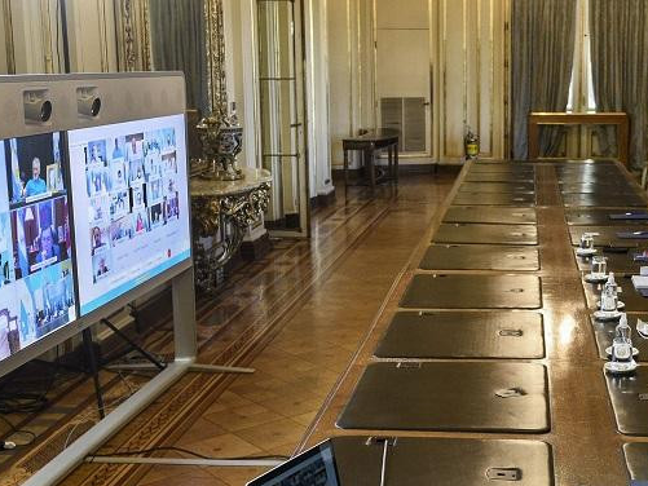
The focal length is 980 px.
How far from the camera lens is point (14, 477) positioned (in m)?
4.10

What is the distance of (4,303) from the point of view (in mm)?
3577

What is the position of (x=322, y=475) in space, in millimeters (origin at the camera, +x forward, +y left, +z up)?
(1984, 1, -465)

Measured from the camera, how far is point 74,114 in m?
4.01

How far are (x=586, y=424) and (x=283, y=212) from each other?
7087 millimetres

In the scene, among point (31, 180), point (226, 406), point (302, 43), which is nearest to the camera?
point (31, 180)

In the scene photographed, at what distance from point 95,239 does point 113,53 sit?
182cm

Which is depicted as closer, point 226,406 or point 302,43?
point 226,406

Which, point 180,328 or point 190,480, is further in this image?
point 180,328

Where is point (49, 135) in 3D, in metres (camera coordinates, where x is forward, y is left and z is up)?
(3.85, 1.02, 0.41)

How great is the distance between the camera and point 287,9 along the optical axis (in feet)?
29.1

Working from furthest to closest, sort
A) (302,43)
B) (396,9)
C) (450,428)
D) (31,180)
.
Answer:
(396,9) > (302,43) > (31,180) > (450,428)

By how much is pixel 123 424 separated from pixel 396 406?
2.16 m

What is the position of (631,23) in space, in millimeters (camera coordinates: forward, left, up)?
(13715, -4431, 3171)

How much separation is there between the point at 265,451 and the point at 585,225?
2.44 m

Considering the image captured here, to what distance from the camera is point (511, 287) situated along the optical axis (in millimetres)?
4118

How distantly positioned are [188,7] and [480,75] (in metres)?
7.64

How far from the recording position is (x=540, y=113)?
13.8 metres

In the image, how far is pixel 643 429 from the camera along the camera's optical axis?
2.45m

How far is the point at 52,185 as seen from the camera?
388cm

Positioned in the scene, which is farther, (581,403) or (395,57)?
(395,57)

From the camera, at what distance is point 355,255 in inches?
335

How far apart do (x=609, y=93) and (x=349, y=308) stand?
877cm
